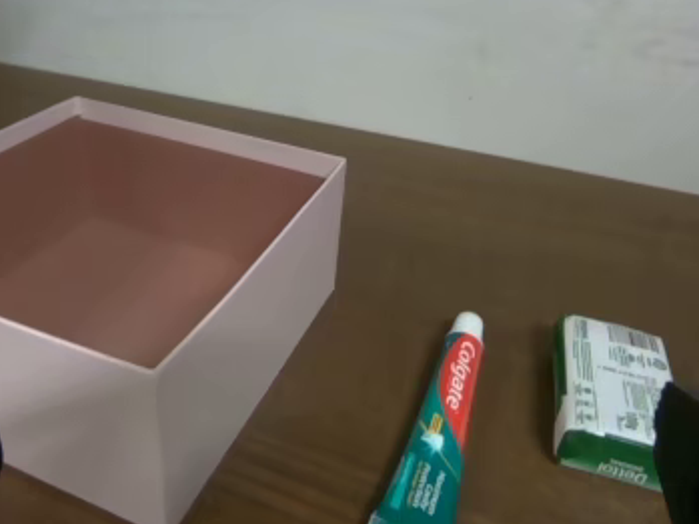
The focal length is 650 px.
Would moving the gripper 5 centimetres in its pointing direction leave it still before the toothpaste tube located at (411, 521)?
Yes.
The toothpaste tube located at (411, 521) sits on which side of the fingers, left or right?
Right.
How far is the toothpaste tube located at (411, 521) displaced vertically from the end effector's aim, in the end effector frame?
Down: 16.1 centimetres.
